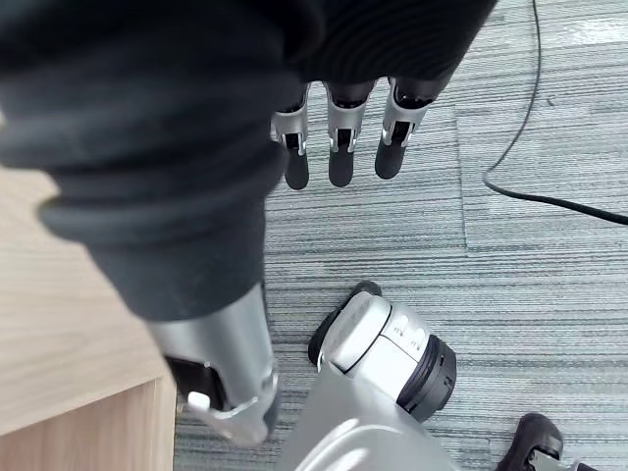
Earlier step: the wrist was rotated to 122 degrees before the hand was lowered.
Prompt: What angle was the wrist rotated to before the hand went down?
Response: The wrist was rotated to 122 degrees.

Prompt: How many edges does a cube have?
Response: A cube has 12 edges.

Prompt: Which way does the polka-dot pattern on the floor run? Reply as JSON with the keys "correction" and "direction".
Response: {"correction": "The floor has thin stripes, not polka dots", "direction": "roughly side to side across the photo"}

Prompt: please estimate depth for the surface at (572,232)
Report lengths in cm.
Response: 53.7 centimeters.

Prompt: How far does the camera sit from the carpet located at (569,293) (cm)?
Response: 52.2 centimeters.

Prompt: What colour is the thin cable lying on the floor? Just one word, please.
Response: Black

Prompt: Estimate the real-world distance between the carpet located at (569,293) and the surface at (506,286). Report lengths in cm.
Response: 10.2 centimeters.

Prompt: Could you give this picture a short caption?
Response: Robot hand reaching above the floor

